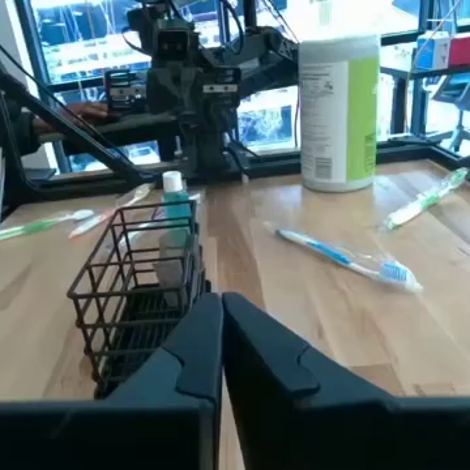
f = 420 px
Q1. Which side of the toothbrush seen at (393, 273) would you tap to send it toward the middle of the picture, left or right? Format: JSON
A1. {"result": "right"}

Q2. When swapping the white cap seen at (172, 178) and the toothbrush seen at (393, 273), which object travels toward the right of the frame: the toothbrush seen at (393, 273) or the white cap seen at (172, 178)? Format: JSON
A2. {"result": "the white cap"}

